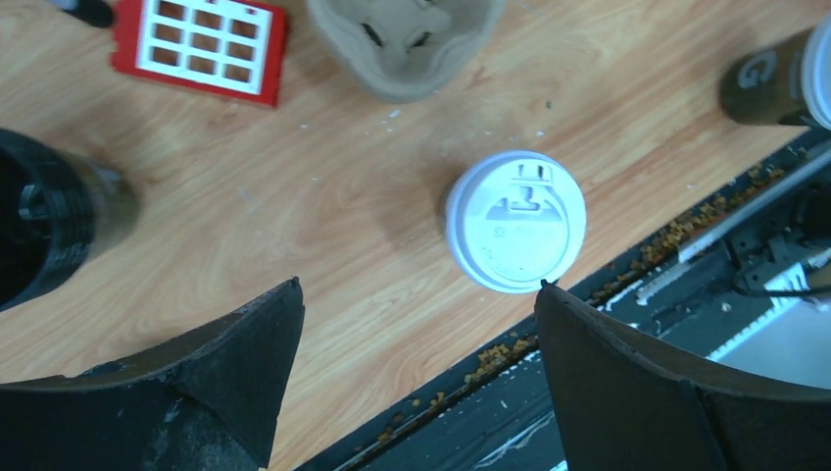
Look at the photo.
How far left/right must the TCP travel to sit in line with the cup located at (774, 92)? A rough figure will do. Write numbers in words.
Eleven inches right

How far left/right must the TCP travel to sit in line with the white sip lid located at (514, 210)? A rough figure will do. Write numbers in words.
Two inches right

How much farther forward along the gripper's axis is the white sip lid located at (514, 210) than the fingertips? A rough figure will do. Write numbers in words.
Four inches

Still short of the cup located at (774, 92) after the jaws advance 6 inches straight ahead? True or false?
True

